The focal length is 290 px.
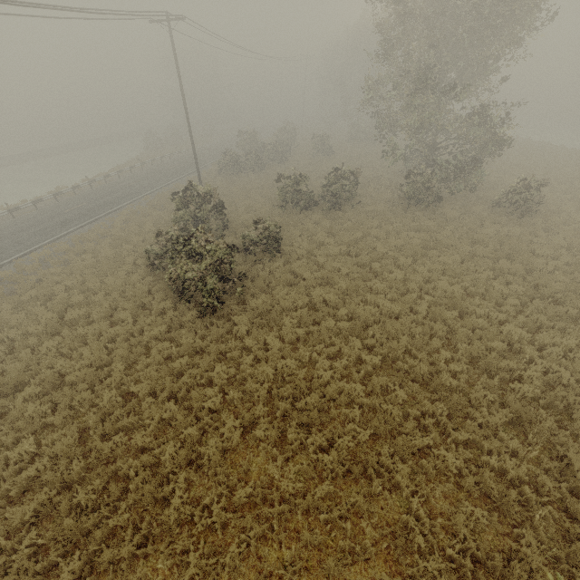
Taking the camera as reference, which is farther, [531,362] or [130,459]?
[531,362]

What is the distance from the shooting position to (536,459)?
711 cm

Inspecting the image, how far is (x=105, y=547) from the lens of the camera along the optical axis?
5.93 m

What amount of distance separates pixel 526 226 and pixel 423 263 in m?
7.66

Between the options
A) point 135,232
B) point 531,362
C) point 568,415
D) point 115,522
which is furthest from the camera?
point 135,232

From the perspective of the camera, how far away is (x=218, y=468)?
279 inches

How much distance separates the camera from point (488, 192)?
21.5 m

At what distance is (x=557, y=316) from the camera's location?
10.8 m

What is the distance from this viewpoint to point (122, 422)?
8.25 m

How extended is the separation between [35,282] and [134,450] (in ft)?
42.2

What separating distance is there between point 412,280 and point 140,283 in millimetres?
13236

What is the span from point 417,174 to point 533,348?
44.2ft

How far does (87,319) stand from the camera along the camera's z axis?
480 inches

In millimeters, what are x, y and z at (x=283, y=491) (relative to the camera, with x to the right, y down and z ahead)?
(-161, 4769, 6859)

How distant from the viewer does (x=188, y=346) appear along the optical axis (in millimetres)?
10719

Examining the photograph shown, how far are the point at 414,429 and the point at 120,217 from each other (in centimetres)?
2252

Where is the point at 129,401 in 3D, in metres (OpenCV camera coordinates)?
(-5.08, 3.51, 9.16)

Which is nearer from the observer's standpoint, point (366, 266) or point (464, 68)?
point (366, 266)

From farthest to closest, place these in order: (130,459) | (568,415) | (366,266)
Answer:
(366,266) → (568,415) → (130,459)

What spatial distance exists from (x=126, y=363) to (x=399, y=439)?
9032mm

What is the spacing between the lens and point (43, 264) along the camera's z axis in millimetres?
16875

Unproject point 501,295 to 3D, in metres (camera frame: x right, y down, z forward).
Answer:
(8.68, 0.24, 11.90)

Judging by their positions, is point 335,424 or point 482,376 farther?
point 482,376
